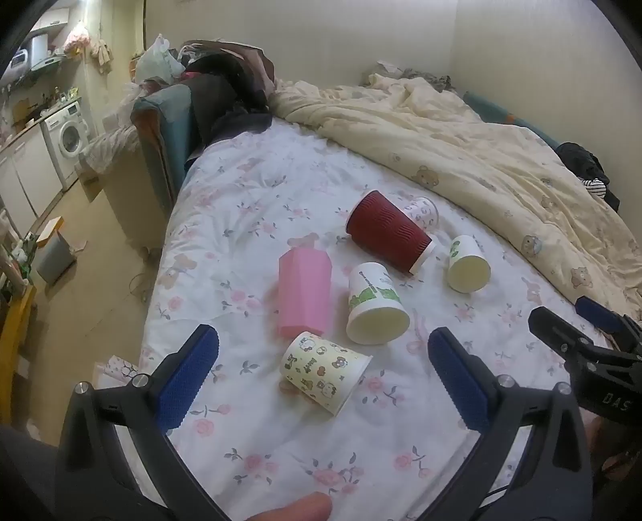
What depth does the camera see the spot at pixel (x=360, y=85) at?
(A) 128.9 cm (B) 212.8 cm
(A) 128.9 cm
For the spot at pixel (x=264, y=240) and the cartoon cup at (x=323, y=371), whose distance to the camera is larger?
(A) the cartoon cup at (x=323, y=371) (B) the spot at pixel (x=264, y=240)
(B) the spot at pixel (x=264, y=240)
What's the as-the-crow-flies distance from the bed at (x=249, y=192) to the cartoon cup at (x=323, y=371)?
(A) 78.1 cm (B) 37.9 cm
(B) 37.9 cm
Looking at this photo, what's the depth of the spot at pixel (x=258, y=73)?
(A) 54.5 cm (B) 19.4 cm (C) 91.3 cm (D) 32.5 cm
(C) 91.3 cm
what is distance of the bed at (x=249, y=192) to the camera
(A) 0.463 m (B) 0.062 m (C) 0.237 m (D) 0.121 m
(A) 0.463 m
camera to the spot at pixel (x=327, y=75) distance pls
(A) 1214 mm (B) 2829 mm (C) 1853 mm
(A) 1214 mm
